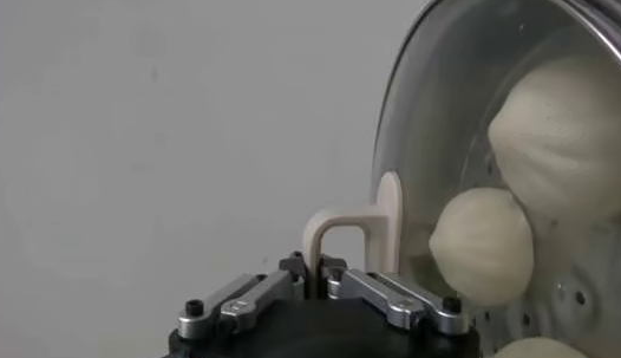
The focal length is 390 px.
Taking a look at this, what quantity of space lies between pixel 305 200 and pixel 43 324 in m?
0.373

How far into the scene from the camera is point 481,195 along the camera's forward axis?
0.256 meters

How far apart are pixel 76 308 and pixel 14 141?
22.1 cm

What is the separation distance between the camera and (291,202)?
47.8 centimetres

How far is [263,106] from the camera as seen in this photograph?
1.509ft

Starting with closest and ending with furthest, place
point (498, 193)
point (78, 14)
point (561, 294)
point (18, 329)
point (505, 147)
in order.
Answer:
point (505, 147) → point (561, 294) → point (498, 193) → point (78, 14) → point (18, 329)

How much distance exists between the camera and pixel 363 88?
1.526 feet

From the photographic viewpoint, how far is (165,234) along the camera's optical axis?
1.555 ft

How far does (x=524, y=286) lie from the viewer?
0.796 feet

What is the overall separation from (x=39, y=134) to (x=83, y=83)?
82mm

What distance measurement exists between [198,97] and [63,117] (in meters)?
0.165

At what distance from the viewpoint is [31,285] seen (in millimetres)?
471

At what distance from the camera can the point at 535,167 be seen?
0.574 feet

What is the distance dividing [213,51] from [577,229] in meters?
0.390

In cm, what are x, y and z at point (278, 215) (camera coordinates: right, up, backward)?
(-4.1, -4.5, -48.0)

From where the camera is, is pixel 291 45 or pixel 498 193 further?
pixel 291 45

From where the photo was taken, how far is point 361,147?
475mm

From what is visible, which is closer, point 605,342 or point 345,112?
point 605,342

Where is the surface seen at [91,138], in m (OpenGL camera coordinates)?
(-0.264, 0.048, -0.451)

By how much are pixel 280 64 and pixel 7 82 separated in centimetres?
32.4

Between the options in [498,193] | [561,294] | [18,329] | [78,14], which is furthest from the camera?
[18,329]

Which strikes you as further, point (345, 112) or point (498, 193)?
point (345, 112)

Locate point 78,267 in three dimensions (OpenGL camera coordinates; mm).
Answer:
(-292, -111, -472)
